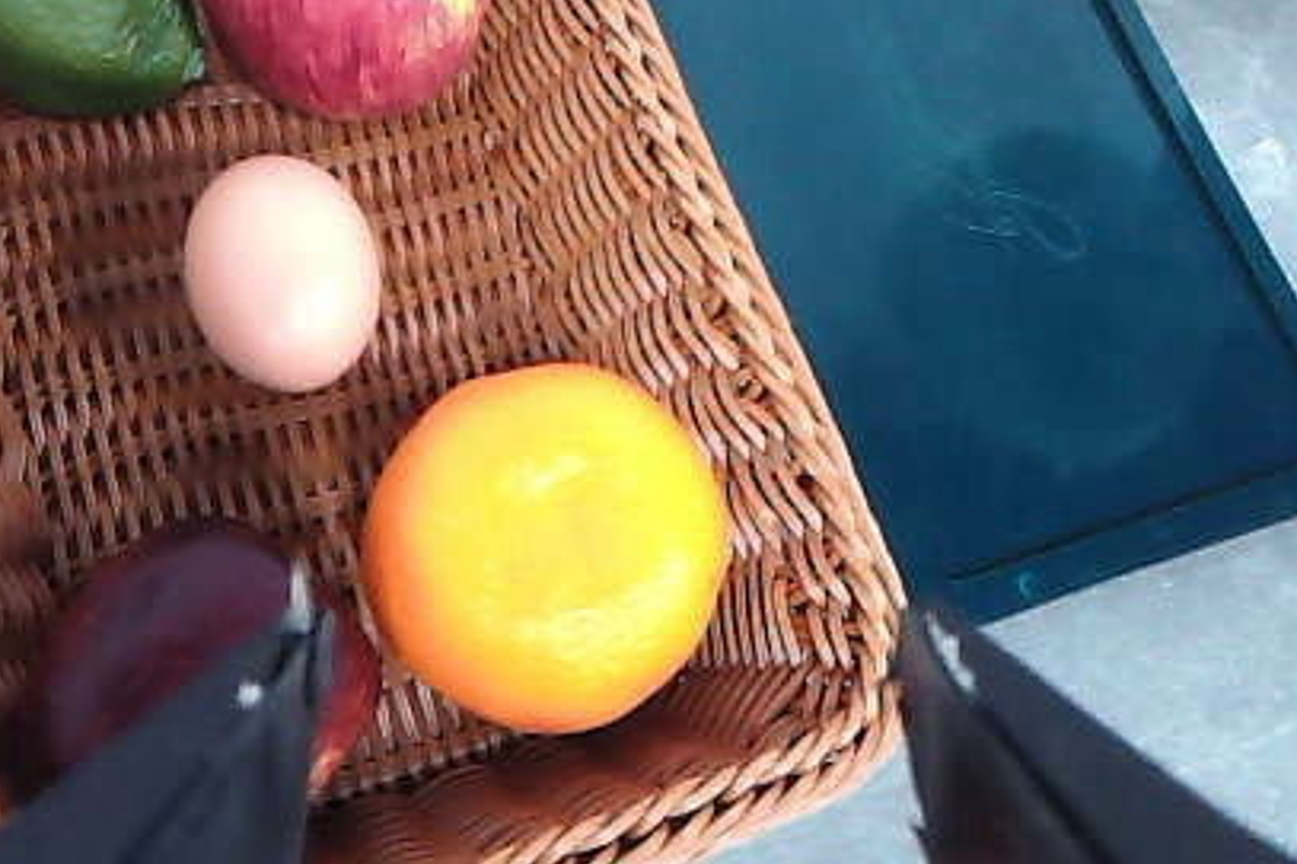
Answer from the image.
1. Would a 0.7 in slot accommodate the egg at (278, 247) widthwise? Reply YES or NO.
NO
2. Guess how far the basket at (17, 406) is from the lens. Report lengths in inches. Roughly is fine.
13 in
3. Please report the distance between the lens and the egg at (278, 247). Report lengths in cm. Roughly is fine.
32 cm
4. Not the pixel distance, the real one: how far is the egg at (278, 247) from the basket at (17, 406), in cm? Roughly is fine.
7 cm
